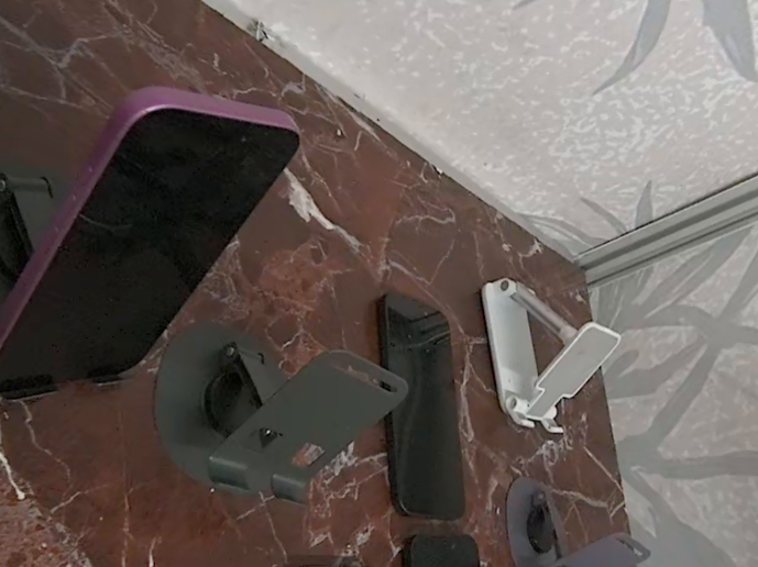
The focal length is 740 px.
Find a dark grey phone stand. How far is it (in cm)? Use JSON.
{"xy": [254, 429], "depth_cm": 33.6}
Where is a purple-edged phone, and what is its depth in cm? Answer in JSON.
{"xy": [188, 163], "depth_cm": 24.7}
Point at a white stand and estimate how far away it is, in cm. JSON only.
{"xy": [533, 391], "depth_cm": 61.0}
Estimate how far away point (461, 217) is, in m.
0.649
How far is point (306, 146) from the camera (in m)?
0.499
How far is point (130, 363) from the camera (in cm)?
33.2
